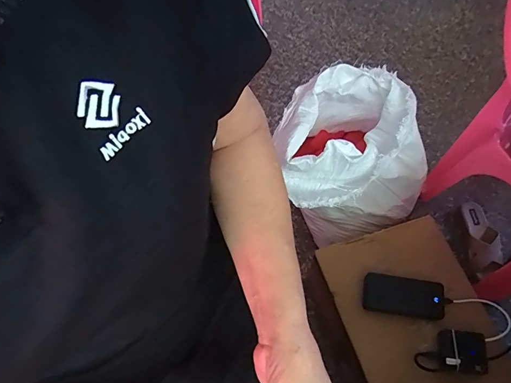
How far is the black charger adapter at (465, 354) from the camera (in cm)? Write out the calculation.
Edge pixels: (436, 352), (487, 352)
Physical size: about 9.4 cm
Size in pixels = 487 - 436 = 51 px
Focal length: about 360 px
Distance from the camera = focal length * physical size / size in pixels = 360 * 9.4 / 51 = 66.4 cm
